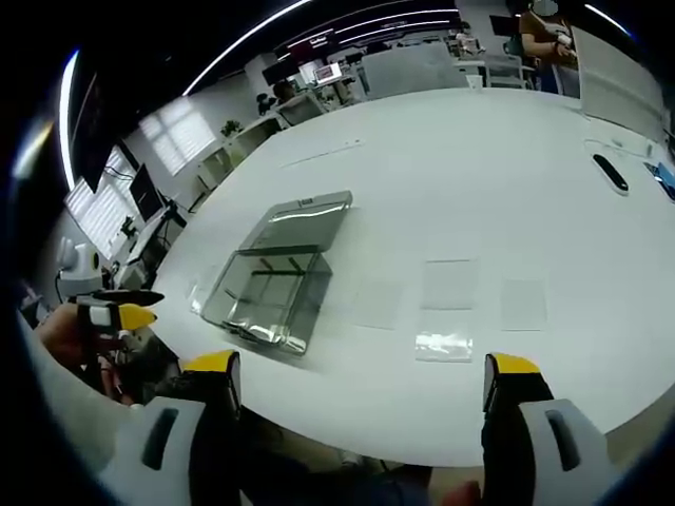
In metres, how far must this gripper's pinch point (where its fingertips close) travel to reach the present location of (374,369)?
0.072

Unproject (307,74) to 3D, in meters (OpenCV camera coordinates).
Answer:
(-0.892, -3.431, 3.077)

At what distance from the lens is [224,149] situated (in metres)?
3.529

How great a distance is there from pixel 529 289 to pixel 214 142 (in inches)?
211.66

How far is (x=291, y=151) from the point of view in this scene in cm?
71.6

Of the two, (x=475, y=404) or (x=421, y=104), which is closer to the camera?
(x=475, y=404)

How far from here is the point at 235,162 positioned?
3.533 m

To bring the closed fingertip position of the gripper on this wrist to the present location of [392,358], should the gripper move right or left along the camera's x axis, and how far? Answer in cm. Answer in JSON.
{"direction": "right", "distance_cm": 2.3}

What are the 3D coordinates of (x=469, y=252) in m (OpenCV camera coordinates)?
(0.126, -0.004, 0.221)

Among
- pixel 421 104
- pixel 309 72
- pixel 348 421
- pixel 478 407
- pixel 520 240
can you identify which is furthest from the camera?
pixel 309 72

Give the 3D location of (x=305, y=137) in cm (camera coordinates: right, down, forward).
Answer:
(-19.9, -47.8, 78.8)

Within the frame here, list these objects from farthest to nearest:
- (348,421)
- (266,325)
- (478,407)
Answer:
(266,325) → (348,421) → (478,407)

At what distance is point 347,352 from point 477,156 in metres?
0.377

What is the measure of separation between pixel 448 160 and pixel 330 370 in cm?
37.1

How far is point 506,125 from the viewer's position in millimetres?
375

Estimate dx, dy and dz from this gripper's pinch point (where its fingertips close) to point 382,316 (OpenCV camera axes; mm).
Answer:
(16, 5, 85)

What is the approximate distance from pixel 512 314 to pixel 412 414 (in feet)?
0.408

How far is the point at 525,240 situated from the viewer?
0.651ft

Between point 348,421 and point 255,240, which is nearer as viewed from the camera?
point 348,421

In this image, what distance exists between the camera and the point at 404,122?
1.777ft

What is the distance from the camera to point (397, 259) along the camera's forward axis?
25.1 centimetres

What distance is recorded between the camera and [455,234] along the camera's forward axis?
243mm

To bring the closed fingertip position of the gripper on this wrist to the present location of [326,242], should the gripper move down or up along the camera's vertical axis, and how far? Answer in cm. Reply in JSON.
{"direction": "up", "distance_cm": 7.1}

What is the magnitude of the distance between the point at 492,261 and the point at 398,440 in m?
0.194

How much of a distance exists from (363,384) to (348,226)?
21.5cm

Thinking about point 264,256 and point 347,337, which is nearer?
point 347,337

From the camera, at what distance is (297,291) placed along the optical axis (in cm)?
20.8
